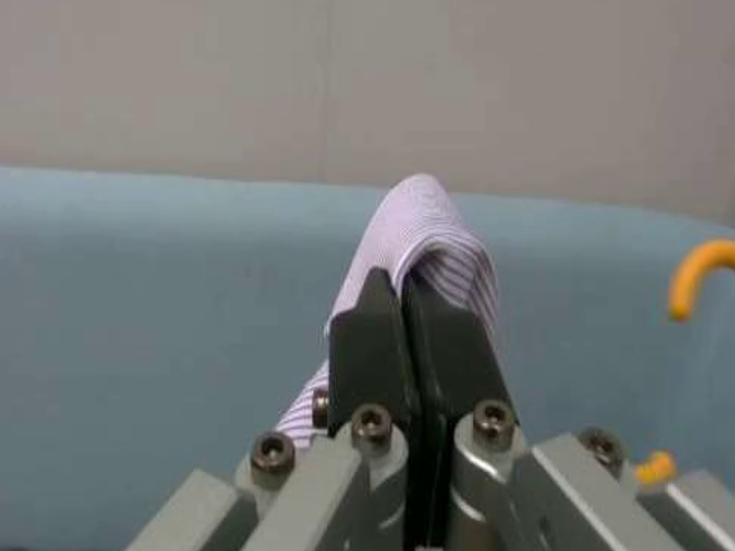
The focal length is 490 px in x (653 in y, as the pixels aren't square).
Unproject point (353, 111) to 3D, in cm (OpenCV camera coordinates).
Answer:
(-2.0, -17.1, 69.8)

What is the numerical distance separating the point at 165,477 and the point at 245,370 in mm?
166

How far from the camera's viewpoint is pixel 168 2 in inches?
24.03

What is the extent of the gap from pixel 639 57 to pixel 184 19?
2.071 feet

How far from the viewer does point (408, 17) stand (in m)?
0.672

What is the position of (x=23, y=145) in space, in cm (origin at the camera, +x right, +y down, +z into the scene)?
(-44.8, -12.7, 62.6)

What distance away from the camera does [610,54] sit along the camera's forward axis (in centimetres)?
73.0

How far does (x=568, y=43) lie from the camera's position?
717 mm

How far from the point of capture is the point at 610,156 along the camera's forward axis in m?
0.779

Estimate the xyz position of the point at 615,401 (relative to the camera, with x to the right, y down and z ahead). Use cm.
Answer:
(36.8, 14.1, 74.1)

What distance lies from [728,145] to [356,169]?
58.4 cm

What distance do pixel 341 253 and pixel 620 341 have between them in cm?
41.3

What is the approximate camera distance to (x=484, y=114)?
28.80 inches

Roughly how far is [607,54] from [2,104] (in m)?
0.817

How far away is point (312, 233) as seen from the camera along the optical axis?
62.2cm

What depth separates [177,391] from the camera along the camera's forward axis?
624 mm

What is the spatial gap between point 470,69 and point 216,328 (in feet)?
1.435

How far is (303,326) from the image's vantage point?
0.632 m
